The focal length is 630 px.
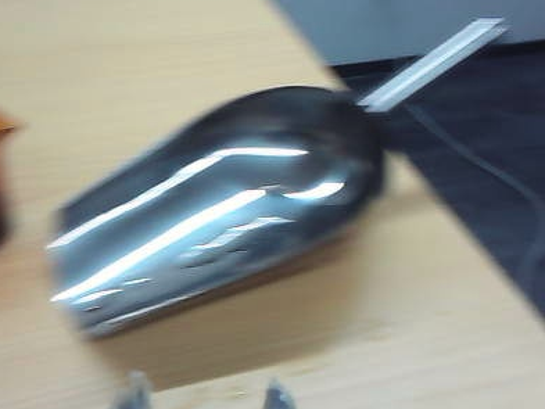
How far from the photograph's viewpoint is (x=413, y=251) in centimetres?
32.8

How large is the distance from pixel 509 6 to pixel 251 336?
7.200 ft

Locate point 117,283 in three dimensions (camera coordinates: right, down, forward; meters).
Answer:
(-0.071, 0.036, 0.291)

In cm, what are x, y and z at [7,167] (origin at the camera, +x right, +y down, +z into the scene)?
(-16.0, -2.3, 37.9)

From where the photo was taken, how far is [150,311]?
10.77 inches

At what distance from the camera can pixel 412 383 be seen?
265 mm

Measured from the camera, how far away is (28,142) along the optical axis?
0.401 m

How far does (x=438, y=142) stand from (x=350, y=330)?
5.548ft

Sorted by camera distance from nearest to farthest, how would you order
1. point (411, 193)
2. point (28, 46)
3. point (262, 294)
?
point (262, 294) → point (411, 193) → point (28, 46)

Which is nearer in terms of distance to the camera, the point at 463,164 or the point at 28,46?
the point at 28,46

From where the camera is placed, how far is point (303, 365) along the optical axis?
270mm

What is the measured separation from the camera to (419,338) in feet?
0.927

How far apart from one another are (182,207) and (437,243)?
0.134 metres

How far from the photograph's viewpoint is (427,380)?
0.265 m

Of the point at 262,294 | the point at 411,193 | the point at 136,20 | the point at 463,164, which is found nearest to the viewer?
the point at 262,294

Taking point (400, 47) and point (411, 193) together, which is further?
point (400, 47)

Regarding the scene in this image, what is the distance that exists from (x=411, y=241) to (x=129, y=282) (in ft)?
0.475

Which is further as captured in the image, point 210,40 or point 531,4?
point 531,4

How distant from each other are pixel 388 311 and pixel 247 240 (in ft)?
0.245

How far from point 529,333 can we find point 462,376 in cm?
4.3

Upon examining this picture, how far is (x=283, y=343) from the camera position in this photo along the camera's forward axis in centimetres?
27.8

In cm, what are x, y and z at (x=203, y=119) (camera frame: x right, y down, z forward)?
(-3.8, -4.7, 34.4)

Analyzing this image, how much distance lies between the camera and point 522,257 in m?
1.499
